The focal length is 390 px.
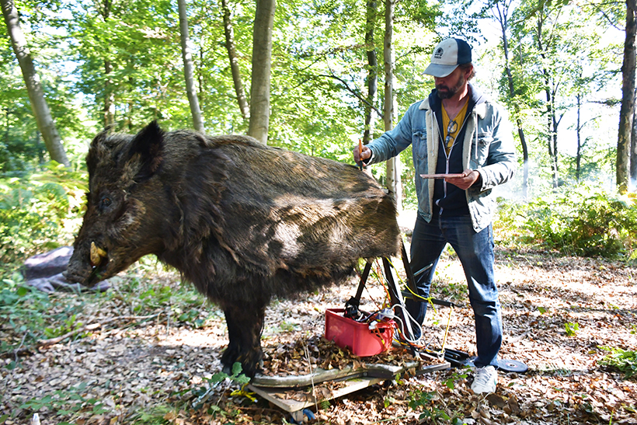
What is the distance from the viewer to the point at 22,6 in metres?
10.4

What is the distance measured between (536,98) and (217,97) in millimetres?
19396

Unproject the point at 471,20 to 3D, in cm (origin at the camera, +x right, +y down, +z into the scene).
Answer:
(359, -451, 907)

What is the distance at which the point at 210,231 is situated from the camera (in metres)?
2.34

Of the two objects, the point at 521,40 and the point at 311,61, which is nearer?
the point at 311,61

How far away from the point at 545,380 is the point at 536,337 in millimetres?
1100

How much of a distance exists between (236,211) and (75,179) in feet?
18.2

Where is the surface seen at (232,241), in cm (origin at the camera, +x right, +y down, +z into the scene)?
(-52, 17, 235)

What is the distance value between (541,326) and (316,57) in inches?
336

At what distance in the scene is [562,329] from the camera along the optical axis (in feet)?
14.3

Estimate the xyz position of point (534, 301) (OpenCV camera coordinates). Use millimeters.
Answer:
(3106, 1271, 5535)

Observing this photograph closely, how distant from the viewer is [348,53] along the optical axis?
1098 cm

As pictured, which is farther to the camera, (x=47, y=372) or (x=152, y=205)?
(x=47, y=372)

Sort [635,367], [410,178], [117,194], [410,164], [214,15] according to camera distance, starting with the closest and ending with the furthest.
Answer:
1. [117,194]
2. [635,367]
3. [214,15]
4. [410,178]
5. [410,164]

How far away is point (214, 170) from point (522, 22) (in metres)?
24.7

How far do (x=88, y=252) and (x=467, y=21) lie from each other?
947cm

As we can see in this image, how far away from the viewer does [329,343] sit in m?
3.08

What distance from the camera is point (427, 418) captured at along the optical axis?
99.2 inches

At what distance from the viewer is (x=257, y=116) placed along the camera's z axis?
5203 mm

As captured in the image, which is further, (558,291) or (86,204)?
(558,291)

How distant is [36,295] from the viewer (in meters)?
4.01

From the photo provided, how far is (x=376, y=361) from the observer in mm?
2920

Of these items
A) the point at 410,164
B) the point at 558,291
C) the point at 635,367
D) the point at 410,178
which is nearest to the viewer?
the point at 635,367
